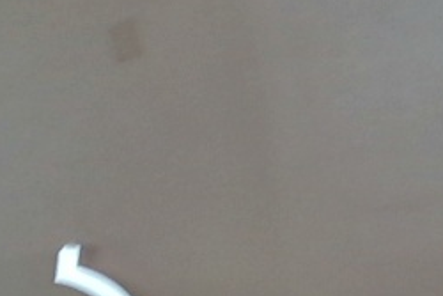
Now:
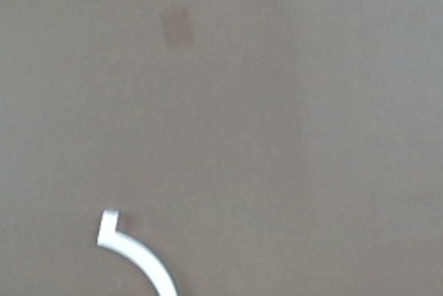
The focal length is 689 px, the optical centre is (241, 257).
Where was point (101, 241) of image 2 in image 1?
[63, 279]
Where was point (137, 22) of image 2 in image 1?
[82, 38]
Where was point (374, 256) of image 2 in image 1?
[358, 272]
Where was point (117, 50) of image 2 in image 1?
[63, 70]
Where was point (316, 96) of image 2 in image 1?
[282, 104]
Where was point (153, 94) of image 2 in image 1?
[105, 115]
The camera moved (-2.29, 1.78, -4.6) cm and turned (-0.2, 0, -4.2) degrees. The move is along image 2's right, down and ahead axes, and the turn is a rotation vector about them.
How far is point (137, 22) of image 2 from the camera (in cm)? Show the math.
In image 1: (82, 38)
Lens distortion: small
With the camera's turn undone = (82, 38) rotated by (0.2, 0, 4.2) degrees = (98, 24)
Shift in x = 98 - 137 = -39 px
Pixels from centre = 98 - 241 = -143 px
Depth = (focal length * move right - pixels from centre * move ahead) / shift = (689 * (-2.29) - (-143) * (-4.6)) / (-39) = (-1577.81 - 657.8) / (-39) = -2235.61 / (-39) = 57.3 cm
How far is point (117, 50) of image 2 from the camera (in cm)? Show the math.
In image 1: (63, 70)
Lens distortion: small
With the camera's turn undone = (63, 70) rotated by (0.2, 0, 4.2) degrees = (77, 55)
Shift in x = 77 - 117 = -40 px
Pixels from centre = 77 - 241 = -164 px
Depth = (focal length * move right - pixels from centre * move ahead) / shift = (689 * (-2.29) - (-164) * (-4.6)) / (-40) = (-1577.81 - 754.4) / (-40) = -2332.21 / (-40) = 58.3 cm
